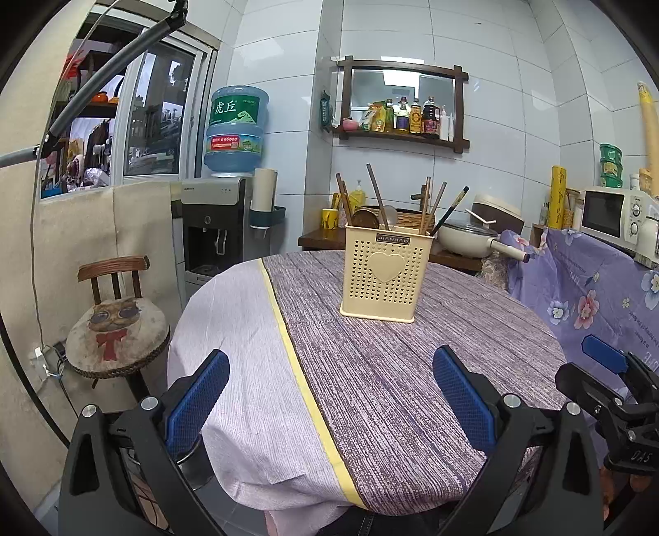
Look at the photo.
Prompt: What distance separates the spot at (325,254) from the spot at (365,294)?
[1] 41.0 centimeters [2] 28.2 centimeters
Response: 1

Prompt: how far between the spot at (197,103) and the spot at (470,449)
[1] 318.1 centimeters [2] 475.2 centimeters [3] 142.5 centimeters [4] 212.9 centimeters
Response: 3

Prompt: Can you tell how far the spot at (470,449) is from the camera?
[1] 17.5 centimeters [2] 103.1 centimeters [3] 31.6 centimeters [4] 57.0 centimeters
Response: 1

